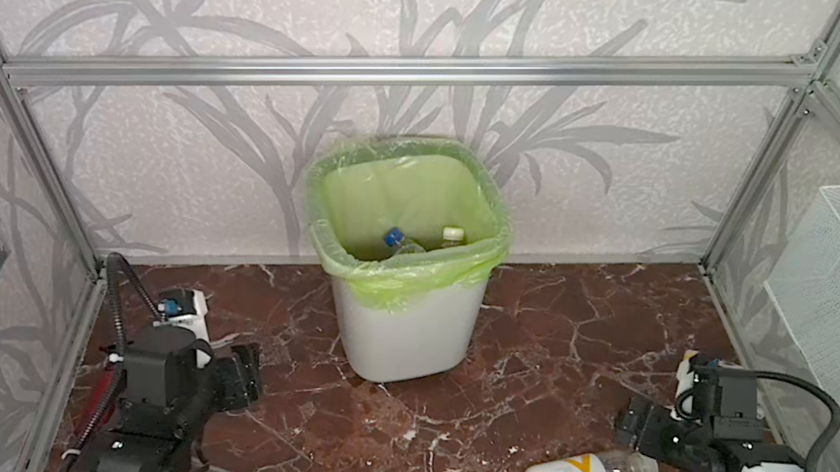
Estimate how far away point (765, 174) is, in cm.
110.2
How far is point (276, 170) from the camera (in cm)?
113.4
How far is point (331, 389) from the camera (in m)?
1.060
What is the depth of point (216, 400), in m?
0.712
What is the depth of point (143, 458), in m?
0.565
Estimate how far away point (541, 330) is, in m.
1.146
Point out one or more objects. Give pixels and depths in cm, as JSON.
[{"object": "blue cap water bottle", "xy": [396, 237], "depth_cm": 106.0}, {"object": "green bin liner bag", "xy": [400, 223], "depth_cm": 108.1}, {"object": "white trash bin", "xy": [427, 336], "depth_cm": 105.8}]
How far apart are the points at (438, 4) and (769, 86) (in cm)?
54.2
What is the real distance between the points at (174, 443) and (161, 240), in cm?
74.2
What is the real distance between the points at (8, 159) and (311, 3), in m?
0.532
